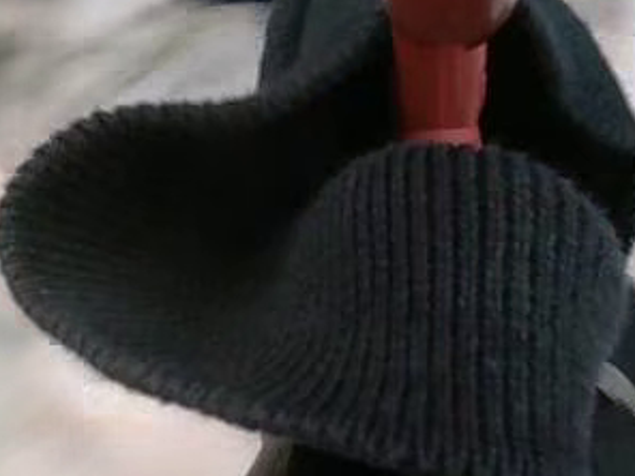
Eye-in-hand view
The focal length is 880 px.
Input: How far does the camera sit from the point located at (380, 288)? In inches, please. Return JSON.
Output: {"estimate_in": 2.4}
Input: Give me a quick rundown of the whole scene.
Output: A dark ribbed knit item, maybe a hat or part of a garment, fills most of the view, with its edge curving open on the left. A red cylindrical piece comes down from the top and meets the fabric. The background is pale and blurry.
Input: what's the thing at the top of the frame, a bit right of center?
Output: It's a red, rounded cylindrical object, possibly a gripper finger or a handle.
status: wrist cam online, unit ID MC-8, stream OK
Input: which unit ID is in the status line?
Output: Unit ID MC-8
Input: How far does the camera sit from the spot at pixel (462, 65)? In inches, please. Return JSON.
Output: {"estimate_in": 2.8}
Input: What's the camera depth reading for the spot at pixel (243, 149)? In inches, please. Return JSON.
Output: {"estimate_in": 3.0}
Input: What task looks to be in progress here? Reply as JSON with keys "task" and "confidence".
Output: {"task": "handling or holding up a dark knit item", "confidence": "medium"}
